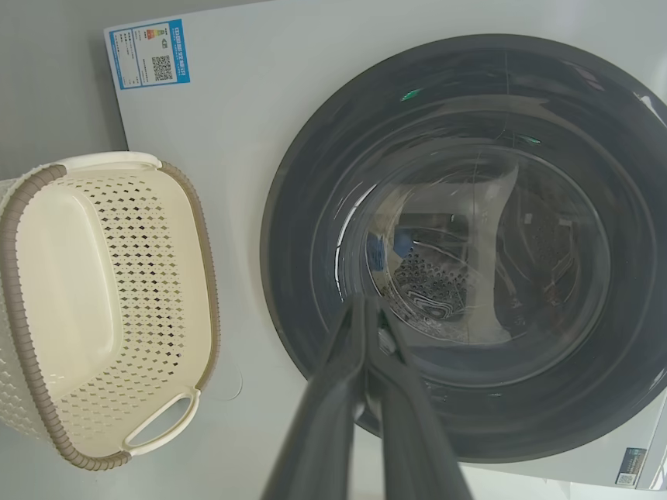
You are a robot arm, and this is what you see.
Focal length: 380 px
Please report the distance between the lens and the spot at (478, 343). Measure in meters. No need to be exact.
0.42 m.
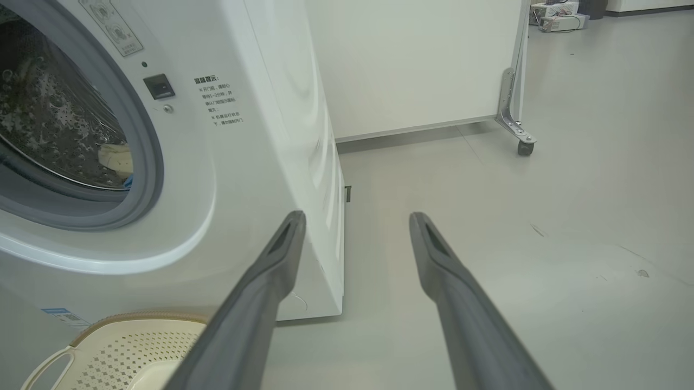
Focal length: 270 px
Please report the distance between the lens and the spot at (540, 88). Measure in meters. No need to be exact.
1.11 m.
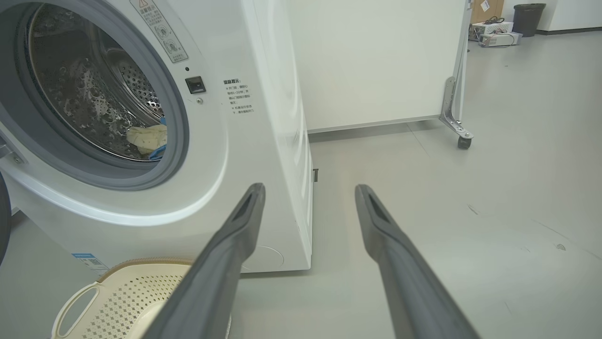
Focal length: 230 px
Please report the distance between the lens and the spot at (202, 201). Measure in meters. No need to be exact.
0.39 m.
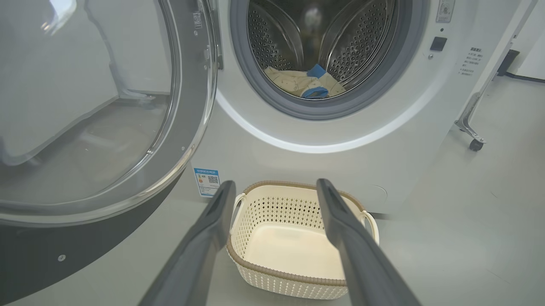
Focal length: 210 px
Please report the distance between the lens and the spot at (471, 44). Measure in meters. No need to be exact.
0.30 m.
